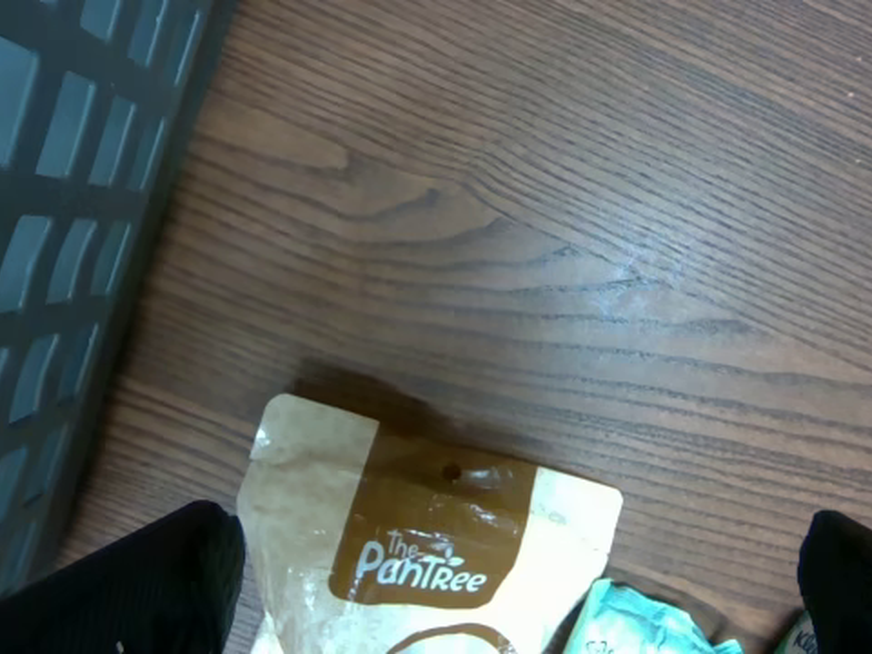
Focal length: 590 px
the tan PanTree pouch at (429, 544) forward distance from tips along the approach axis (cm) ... 10
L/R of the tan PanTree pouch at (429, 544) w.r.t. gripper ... left
